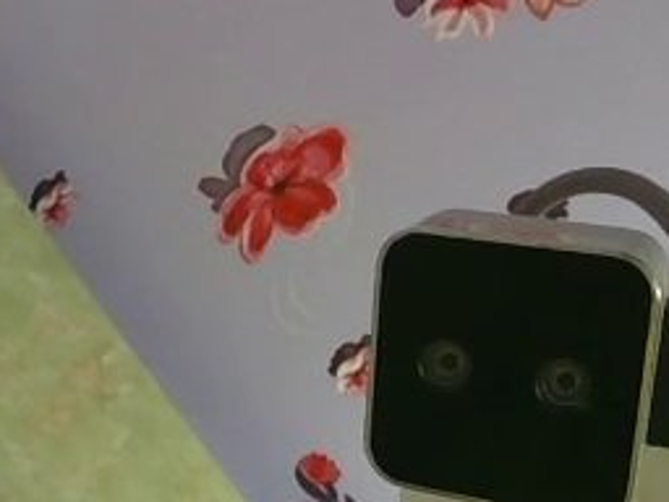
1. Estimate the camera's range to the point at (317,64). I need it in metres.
0.725 metres.
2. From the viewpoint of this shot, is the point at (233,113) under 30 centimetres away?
No.
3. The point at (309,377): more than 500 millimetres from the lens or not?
Yes.
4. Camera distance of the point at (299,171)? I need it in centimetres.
73.5 centimetres.
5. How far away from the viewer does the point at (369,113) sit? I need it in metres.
0.715 metres.
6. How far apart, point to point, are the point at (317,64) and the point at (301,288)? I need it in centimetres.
15.9 centimetres.
